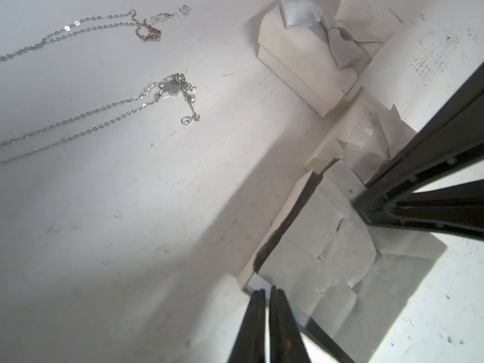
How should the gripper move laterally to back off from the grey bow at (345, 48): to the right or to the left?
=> left
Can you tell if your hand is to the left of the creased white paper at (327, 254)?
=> yes
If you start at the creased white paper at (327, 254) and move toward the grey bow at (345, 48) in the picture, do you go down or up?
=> up
